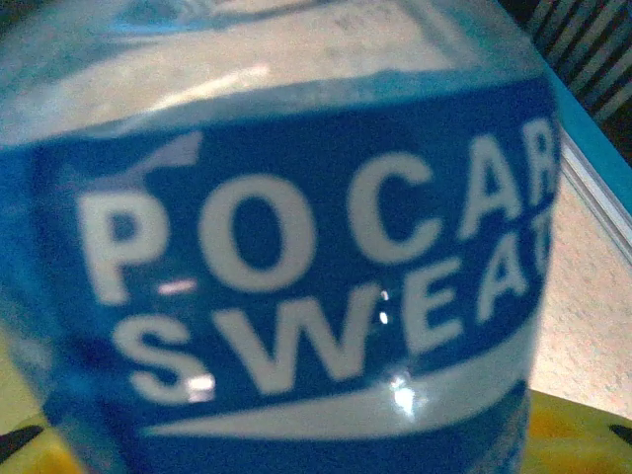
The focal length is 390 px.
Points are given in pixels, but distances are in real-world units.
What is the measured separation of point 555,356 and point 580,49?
0.876 feet

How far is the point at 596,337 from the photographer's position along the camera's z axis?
0.309m

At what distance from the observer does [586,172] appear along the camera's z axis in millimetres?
342

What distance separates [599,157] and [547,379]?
0.675 feet

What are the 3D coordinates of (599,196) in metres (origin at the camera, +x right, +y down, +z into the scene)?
(0.248, -0.039, 0.336)

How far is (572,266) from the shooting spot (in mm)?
324

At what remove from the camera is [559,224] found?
1.095 feet

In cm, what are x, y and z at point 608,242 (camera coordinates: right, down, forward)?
(24.8, 0.1, 32.5)

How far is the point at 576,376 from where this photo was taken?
305 mm

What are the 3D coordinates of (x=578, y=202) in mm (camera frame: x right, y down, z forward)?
(229, -33, 336)

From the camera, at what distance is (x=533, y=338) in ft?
1.035

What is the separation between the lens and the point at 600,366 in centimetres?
30.4

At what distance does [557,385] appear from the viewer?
305 mm

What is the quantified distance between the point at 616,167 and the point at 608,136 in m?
0.030

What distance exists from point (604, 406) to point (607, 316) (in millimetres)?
70

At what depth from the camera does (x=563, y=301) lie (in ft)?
1.047
